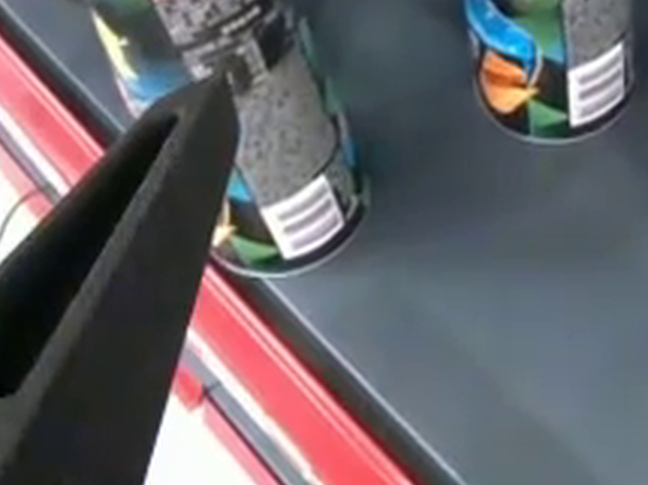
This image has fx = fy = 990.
Along the viewing direction, how far away is point column 342, row 155?
Options: 202 mm | 348 mm
-> 348 mm
What depth does the camera see point column 580, row 82 at?
Options: 218 mm | 340 mm
-> 340 mm
Who is nearer to the camera, point column 49, row 381 or point column 628, row 299?
Options: point column 628, row 299 | point column 49, row 381
-> point column 49, row 381
From point column 628, row 299, how far is point column 501, row 239?
Options: 12 mm | 6 mm | 25 mm | 53 mm
-> 53 mm
Depth to point column 408, row 353, please.
Options: 345 mm | 172 mm | 244 mm | 121 mm
-> 345 mm
What is the true 3D distance from point column 553, row 134 to point column 49, row 381?
Options: 101 mm | 309 mm | 147 mm | 213 mm
-> 309 mm
What's the depth to point column 501, row 239?
Options: 732 mm | 361 mm | 178 mm
-> 361 mm
distance from camera to point column 553, row 134?
Options: 370 mm | 686 mm
-> 370 mm
